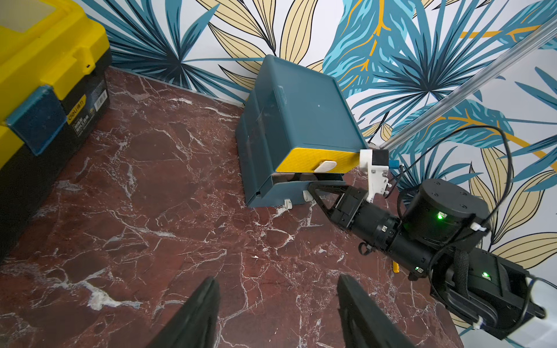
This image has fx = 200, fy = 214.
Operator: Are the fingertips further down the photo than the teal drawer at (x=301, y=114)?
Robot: yes
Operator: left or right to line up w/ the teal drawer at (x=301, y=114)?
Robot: right
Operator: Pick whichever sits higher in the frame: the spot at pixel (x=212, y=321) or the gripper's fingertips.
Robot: the gripper's fingertips
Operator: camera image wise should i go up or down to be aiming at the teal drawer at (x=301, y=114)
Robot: up
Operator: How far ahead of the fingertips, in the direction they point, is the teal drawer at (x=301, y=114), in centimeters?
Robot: 29.1
